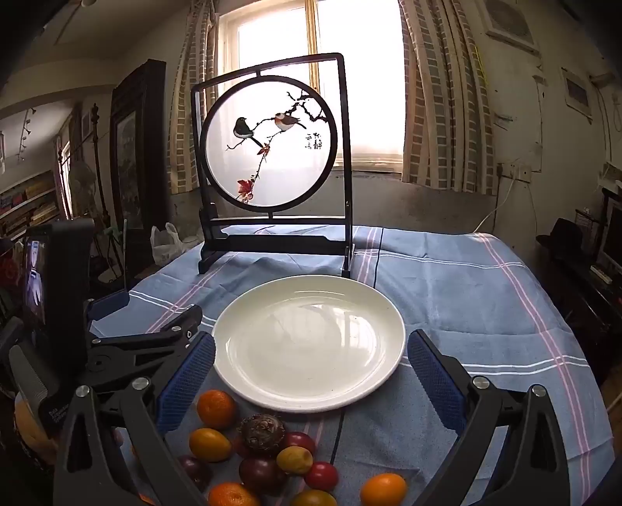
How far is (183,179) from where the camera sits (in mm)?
1075

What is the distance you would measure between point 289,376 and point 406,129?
3.143 feet

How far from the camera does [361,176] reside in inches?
42.21

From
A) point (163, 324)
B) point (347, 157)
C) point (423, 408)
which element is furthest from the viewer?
point (347, 157)

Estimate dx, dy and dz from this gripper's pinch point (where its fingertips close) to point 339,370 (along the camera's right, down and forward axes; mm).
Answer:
(31, 88, 134)

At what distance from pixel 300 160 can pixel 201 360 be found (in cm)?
43.2

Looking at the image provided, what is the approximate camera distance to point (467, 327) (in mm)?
305

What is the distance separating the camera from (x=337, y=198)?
3.771 feet

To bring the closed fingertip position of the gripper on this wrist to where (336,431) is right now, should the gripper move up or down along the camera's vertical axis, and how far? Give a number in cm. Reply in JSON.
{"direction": "down", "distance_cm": 12.9}

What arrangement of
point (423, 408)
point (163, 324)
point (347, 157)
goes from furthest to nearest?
point (347, 157)
point (163, 324)
point (423, 408)

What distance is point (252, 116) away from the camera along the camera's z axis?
411 mm

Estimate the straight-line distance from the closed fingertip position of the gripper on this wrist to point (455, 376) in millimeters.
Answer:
79

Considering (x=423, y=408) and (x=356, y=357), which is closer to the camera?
(x=423, y=408)

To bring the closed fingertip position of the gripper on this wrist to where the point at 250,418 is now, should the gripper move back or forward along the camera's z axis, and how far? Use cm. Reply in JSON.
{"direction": "forward", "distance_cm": 4.6}

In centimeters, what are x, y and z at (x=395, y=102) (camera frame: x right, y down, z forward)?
(39.3, -77.4, 90.1)

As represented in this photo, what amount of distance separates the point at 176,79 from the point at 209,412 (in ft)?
4.79

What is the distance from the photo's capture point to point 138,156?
1.14 meters

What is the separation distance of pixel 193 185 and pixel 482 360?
4.317ft

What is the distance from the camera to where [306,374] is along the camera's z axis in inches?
10.34

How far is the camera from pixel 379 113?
3.115 ft

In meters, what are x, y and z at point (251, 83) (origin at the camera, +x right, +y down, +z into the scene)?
(-0.125, -0.373, 0.376)

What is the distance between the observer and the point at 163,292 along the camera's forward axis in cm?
43.6

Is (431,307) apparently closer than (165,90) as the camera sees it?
Yes

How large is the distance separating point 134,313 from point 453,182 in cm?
110.6

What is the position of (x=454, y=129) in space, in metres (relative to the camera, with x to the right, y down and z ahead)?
(0.561, -0.536, 0.712)

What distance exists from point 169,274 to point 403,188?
1.01 meters

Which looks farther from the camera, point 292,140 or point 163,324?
point 292,140
